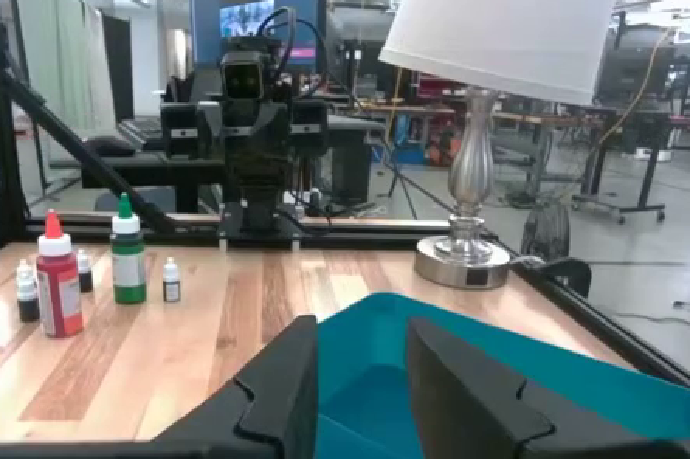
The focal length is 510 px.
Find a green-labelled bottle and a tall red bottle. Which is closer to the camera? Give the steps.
Green-labelled bottle: pixel (127, 238), depth ≈ 53.4 cm
Tall red bottle: pixel (58, 281), depth ≈ 46.2 cm
Compare the depths: 46.2 < 53.4
Closer to the camera: tall red bottle
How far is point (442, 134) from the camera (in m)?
4.383
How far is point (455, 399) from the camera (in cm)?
7.7
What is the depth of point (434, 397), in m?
0.085
